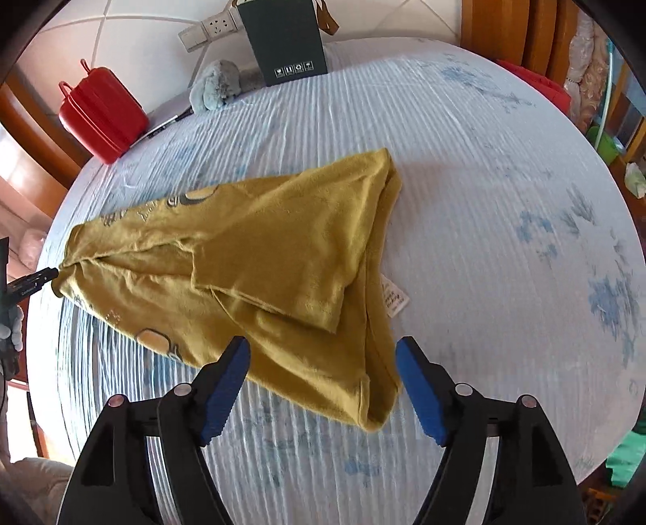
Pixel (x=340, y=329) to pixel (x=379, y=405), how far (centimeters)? 6.1 cm
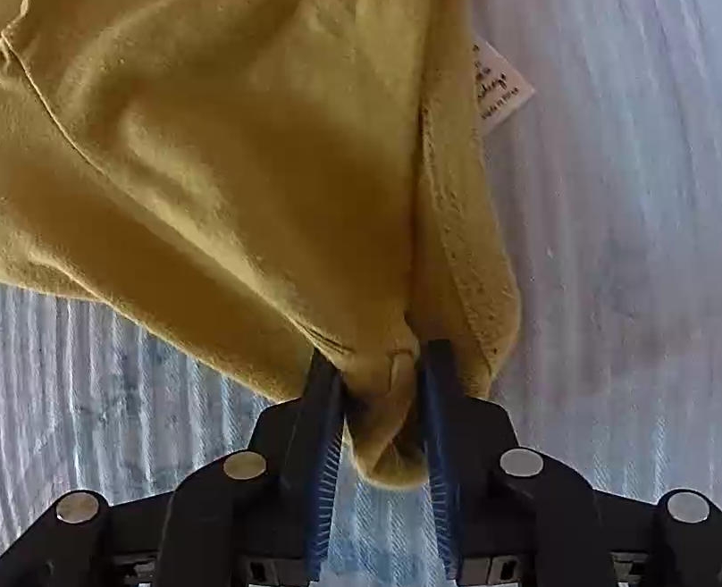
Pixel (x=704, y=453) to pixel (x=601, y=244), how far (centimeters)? 6.4 cm
